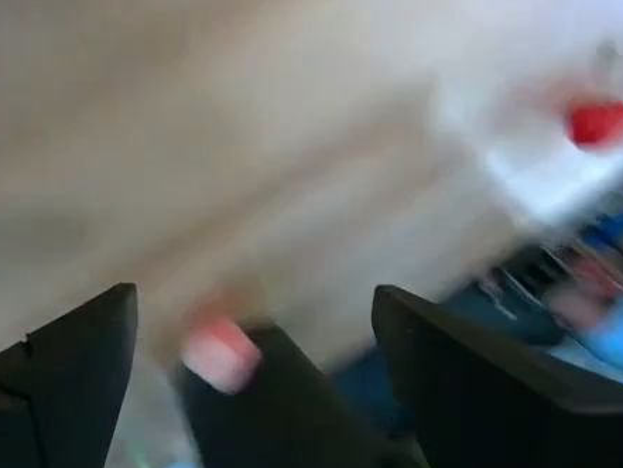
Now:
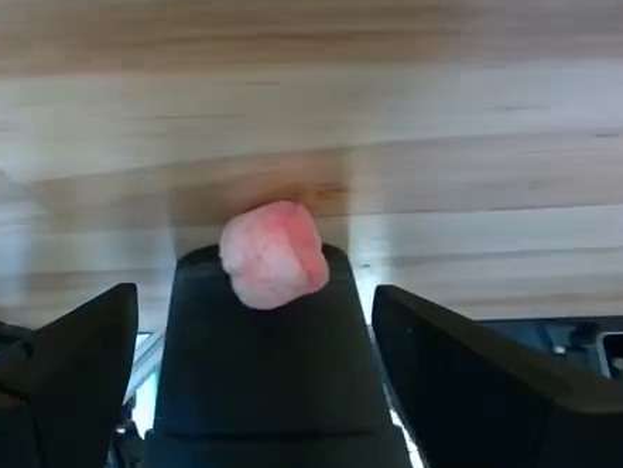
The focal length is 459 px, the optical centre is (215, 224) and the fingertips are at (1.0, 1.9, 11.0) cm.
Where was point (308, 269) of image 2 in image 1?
[242, 353]
